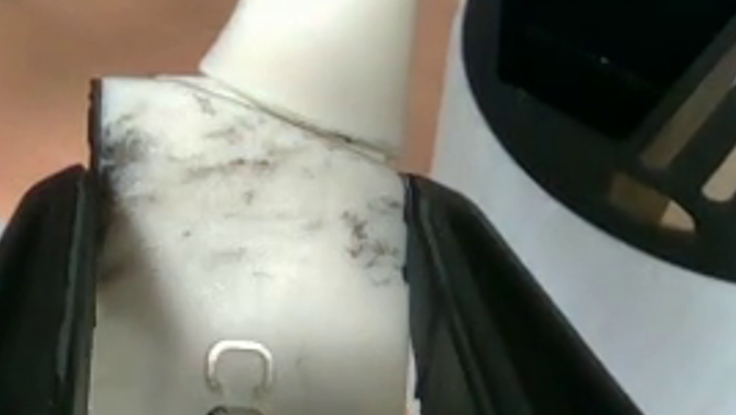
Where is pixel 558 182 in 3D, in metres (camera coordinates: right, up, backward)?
(0.041, 0.005, -0.216)

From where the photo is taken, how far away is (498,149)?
223 millimetres

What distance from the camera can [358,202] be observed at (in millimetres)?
170

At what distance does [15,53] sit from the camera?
52.8 cm

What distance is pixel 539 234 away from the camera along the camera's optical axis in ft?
0.73

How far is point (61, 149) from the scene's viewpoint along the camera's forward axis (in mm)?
478

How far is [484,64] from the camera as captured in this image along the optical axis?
0.784 feet

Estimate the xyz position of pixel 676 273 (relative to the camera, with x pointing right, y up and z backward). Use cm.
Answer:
(6.4, -1.4, -20.8)

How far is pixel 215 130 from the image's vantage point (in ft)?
0.57

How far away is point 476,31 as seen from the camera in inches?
9.64

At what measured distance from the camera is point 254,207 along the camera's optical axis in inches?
6.49
